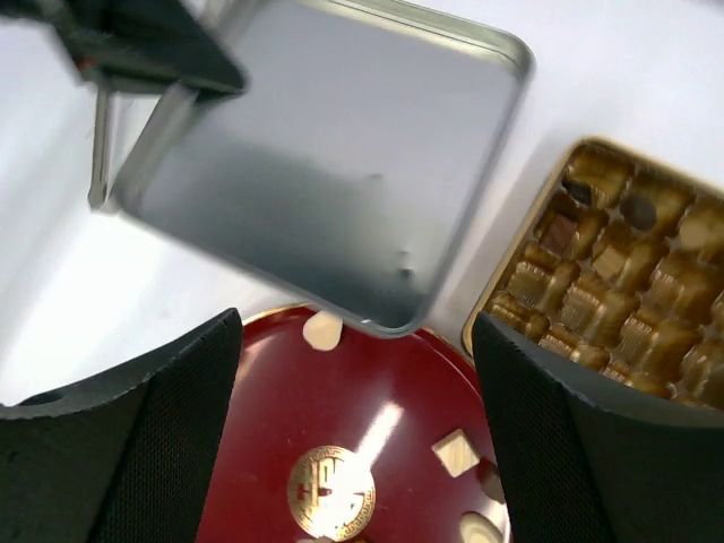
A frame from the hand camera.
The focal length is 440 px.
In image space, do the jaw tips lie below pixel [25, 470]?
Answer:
no
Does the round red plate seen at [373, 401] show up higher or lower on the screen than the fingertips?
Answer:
lower
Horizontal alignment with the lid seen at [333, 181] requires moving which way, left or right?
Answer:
left
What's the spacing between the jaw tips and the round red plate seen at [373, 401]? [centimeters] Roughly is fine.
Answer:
23
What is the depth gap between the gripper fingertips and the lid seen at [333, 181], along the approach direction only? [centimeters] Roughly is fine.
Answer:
12
